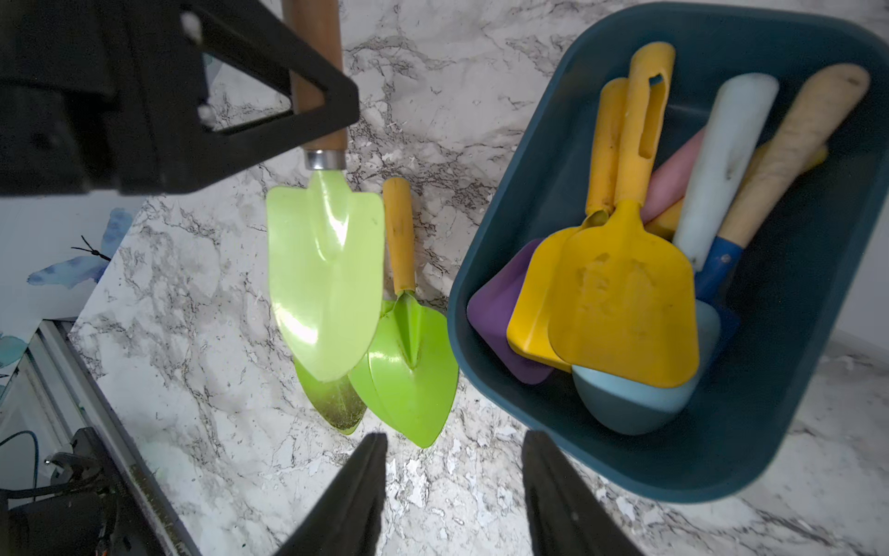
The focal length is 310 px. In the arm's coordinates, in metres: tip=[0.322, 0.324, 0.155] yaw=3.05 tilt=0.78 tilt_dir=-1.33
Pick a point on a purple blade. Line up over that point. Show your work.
Purple blade: pixel (492, 304)
Where the gripper would land: (509, 404)
Error right in the image: about -0.003 m
Error up in the image: about 0.063 m
Image right, in the arm's axes = (cos(yaw), sin(yaw)) = (cos(3.05), sin(3.05)) = (-0.996, 0.091)
Image up, in the arm's axes = (-sin(yaw), cos(yaw)) = (-0.091, -0.996)
Move = error right * image right + error up * image up = -0.003 * (-0.996, 0.091) + 0.063 * (-0.091, -0.996) = (-0.003, -0.063) m
Goal = tip + move = (0.322, 0.324) + (-0.003, -0.063) = (0.319, 0.261) m
Length of the move = sqrt((-0.003)^2 + (-0.063)^2) = 0.063 m
Already lined up (within 0.02 m)? 0.063 >= 0.02, so no
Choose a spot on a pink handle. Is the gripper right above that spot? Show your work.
Pink handle: pixel (671, 176)
Where the gripper would land: (509, 404)
Error right in the image: about 0.111 m
Error up in the image: about 0.134 m
Image right, in the arm's axes = (cos(yaw), sin(yaw)) = (cos(3.05), sin(3.05)) = (-0.996, 0.091)
Image up, in the arm's axes = (-sin(yaw), cos(yaw)) = (-0.091, -0.996)
Move = error right * image right + error up * image up = 0.111 * (-0.996, 0.091) + 0.134 * (-0.091, -0.996) = (-0.123, -0.123) m
Goal = tip + move = (0.322, 0.324) + (-0.123, -0.123) = (0.199, 0.201) m
Length of the move = sqrt((-0.123)^2 + (-0.123)^2) = 0.174 m
Lined up (within 0.02 m)? 0.174 >= 0.02, so no
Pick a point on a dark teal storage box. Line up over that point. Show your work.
Dark teal storage box: pixel (692, 462)
Where the gripper would land: (509, 404)
Error right in the image: about 0.096 m
Error up in the image: about -0.016 m
Image right, in the arm's axes = (cos(yaw), sin(yaw)) = (cos(3.05), sin(3.05)) = (-0.996, 0.091)
Image up, in the arm's axes = (-sin(yaw), cos(yaw)) = (-0.091, -0.996)
Move = error right * image right + error up * image up = 0.096 * (-0.996, 0.091) + (-0.016) * (-0.091, -0.996) = (-0.094, 0.025) m
Goal = tip + move = (0.322, 0.324) + (-0.094, 0.025) = (0.228, 0.349) m
Length of the move = sqrt((-0.094)^2 + 0.025^2) = 0.097 m
Already lined up (within 0.02 m)? 0.097 >= 0.02, so no
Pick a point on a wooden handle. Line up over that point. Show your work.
Wooden handle: pixel (810, 109)
Where the gripper would land: (509, 404)
Error right in the image: about 0.165 m
Error up in the image: about 0.144 m
Image right, in the arm's axes = (cos(yaw), sin(yaw)) = (cos(3.05), sin(3.05)) = (-0.996, 0.091)
Image up, in the arm's axes = (-sin(yaw), cos(yaw)) = (-0.091, -0.996)
Move = error right * image right + error up * image up = 0.165 * (-0.996, 0.091) + 0.144 * (-0.091, -0.996) = (-0.177, -0.128) m
Goal = tip + move = (0.322, 0.324) + (-0.177, -0.128) = (0.145, 0.196) m
Length of the move = sqrt((-0.177)^2 + (-0.128)^2) = 0.218 m
Already lined up (within 0.02 m)? 0.218 >= 0.02, so no
